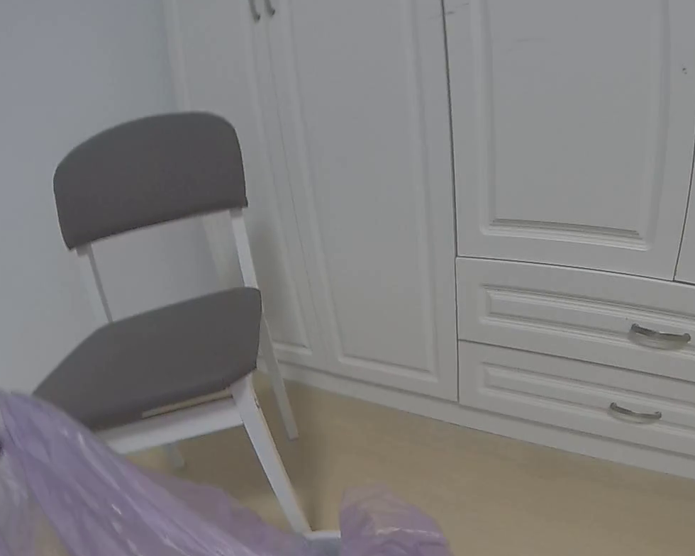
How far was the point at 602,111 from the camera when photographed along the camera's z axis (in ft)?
1.583

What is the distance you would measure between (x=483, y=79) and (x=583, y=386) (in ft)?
1.985

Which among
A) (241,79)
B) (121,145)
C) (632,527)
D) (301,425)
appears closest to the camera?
(632,527)

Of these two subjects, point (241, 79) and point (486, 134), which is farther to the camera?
point (241, 79)

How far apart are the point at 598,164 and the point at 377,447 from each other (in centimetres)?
76.4

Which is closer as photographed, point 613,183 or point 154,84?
point 613,183

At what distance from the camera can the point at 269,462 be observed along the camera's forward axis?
0.490 metres

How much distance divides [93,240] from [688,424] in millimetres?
1244

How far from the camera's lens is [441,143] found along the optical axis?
2.160ft

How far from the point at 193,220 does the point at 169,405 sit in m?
0.865

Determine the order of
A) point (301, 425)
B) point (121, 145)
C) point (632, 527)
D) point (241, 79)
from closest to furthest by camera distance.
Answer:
point (632, 527) < point (121, 145) < point (241, 79) < point (301, 425)

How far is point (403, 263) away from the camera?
0.789 meters

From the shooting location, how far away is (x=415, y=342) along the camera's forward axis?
837 mm

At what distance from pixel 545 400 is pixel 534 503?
0.224 metres

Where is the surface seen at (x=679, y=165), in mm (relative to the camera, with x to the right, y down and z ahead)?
(485, -208, 428)

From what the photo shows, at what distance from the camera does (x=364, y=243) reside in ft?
2.725

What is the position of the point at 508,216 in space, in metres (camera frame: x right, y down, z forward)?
(0.279, -0.119, 0.626)

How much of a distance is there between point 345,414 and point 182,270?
0.694m

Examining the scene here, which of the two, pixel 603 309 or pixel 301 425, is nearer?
pixel 603 309

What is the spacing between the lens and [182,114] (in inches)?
27.38

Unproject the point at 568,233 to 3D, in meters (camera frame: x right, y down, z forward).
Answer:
(0.370, -0.093, 0.568)

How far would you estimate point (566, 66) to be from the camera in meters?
0.495

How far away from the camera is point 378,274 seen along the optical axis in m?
0.835
